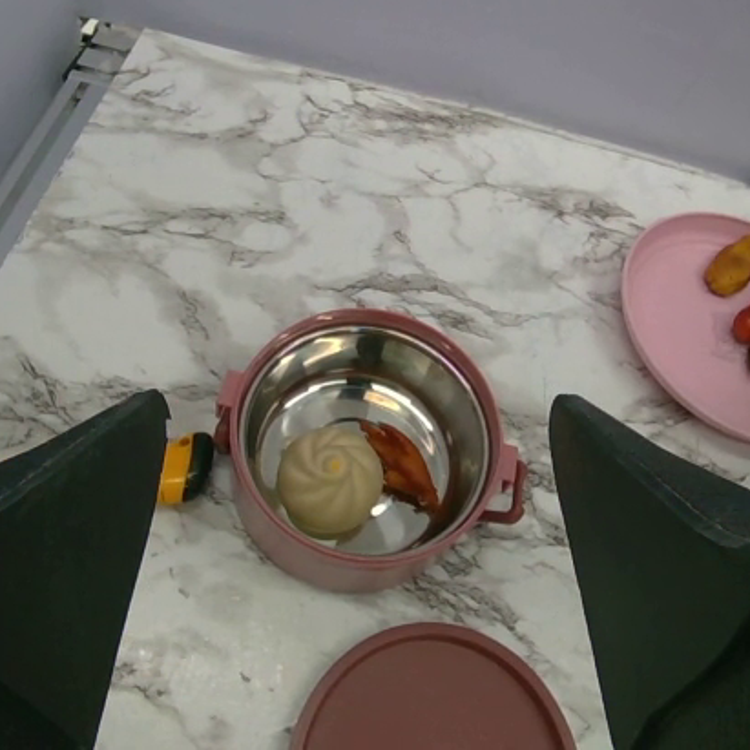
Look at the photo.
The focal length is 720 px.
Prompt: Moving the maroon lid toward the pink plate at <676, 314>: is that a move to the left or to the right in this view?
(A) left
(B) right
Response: (B) right

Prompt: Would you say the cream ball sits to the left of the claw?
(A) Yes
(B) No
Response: (A) Yes

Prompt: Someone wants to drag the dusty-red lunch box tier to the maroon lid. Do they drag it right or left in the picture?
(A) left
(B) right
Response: (B) right

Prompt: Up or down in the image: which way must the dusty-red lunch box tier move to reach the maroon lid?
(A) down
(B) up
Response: (A) down

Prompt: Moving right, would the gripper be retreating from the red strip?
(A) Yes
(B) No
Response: (B) No

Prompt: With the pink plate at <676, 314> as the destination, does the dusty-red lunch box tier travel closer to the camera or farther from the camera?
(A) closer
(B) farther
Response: (B) farther

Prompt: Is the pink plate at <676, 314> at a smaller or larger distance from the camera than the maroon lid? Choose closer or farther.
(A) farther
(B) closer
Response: (A) farther

